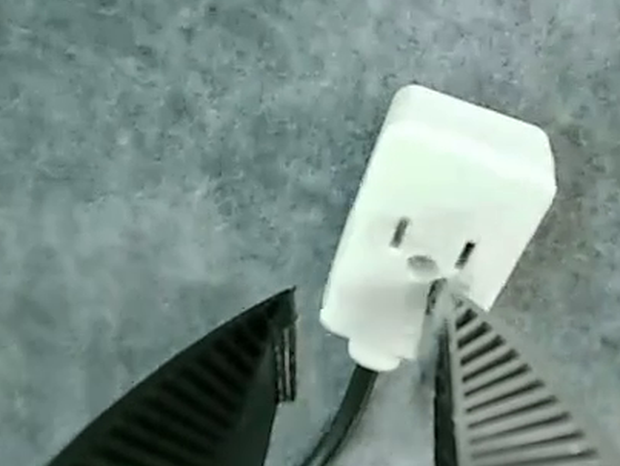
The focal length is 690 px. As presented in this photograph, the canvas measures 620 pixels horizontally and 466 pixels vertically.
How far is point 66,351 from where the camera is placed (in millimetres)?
161

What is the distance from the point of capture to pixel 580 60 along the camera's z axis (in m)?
0.126

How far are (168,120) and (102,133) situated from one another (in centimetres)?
1.4

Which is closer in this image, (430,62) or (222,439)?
(222,439)

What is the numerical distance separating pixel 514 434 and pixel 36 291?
109 mm

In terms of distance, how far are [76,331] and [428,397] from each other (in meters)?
0.081

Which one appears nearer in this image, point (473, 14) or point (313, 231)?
point (473, 14)

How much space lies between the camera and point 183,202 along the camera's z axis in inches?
5.65

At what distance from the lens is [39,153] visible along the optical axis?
0.141 meters

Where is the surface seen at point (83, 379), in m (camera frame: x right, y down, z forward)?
(-0.052, 0.034, 0.164)

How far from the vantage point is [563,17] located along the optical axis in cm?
12.3

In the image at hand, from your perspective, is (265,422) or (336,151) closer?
(265,422)

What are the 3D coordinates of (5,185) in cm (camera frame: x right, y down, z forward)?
(-6.2, -1.0, 14.5)

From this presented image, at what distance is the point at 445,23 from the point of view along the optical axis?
12.5 centimetres

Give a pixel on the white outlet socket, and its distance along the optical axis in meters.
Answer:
[450,203], 0.116 meters

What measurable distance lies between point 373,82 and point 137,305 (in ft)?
0.233

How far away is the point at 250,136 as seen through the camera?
13.6 cm

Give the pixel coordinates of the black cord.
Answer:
(328,443)

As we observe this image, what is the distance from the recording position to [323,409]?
0.163 meters
